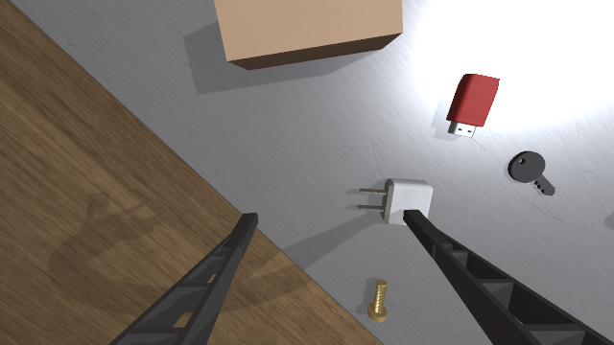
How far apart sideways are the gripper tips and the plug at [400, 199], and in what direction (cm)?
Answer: Right by 4.7 cm
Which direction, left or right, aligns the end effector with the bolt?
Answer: Right
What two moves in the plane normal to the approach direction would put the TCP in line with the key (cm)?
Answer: Right by 13.8 cm / up by 2.9 cm
